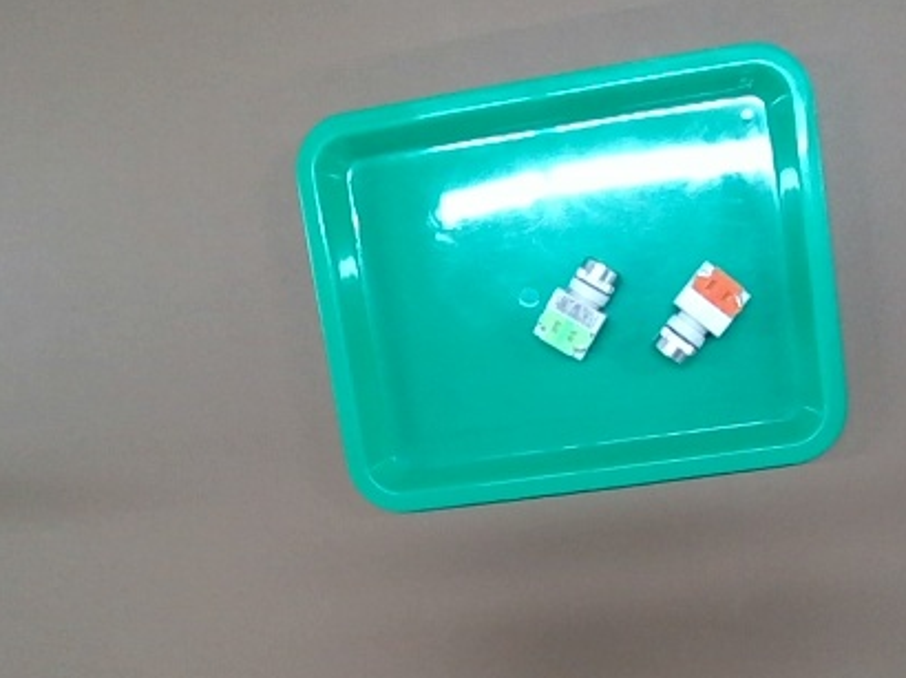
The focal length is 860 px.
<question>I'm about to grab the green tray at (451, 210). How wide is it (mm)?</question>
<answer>328</answer>
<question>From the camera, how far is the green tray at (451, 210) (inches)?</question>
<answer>22.6</answer>
